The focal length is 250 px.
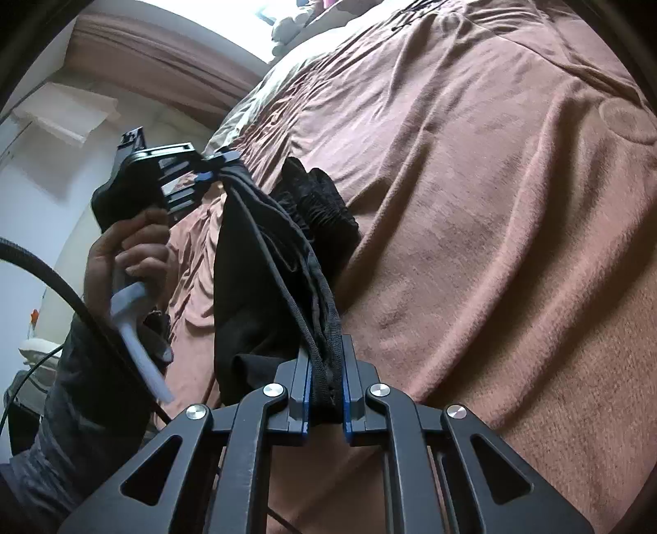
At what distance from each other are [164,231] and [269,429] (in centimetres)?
20.2

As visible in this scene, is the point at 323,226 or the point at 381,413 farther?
the point at 323,226

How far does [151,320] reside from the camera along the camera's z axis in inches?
21.90

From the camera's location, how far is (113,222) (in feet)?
0.545

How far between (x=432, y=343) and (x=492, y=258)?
0.054 meters

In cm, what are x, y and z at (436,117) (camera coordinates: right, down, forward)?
(9.9, -14.1, 17.5)

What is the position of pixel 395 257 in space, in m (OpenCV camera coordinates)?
(0.046, -0.013, 0.161)

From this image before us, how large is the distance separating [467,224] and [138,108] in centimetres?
208.7

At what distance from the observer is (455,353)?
105mm

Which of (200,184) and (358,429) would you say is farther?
(200,184)

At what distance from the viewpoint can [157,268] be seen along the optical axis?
186 mm

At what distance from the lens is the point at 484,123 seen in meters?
0.137

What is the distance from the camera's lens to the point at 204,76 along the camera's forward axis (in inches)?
43.56

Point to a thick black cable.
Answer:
(61, 287)

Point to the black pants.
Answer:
(263, 263)

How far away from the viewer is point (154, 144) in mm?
1164

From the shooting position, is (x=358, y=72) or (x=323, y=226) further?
(x=358, y=72)

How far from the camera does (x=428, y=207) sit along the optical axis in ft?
0.504

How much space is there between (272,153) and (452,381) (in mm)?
516
